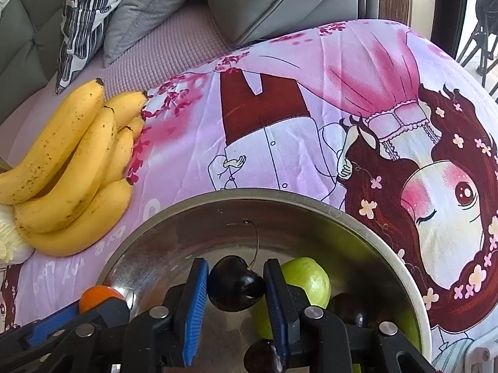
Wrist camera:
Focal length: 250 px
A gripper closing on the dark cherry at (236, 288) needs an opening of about 2.6 centimeters.
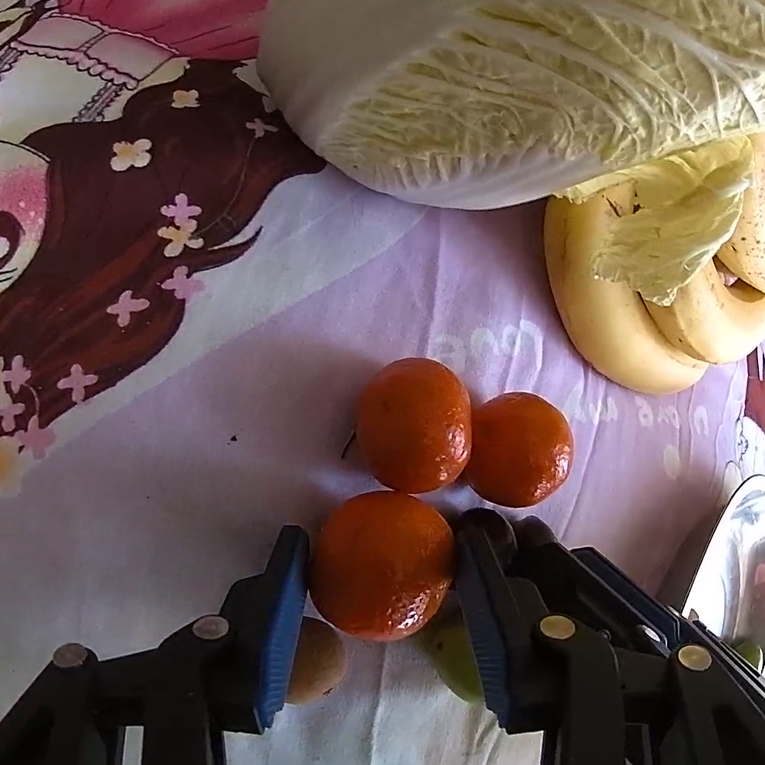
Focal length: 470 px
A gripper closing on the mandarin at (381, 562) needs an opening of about 3.6 centimeters.
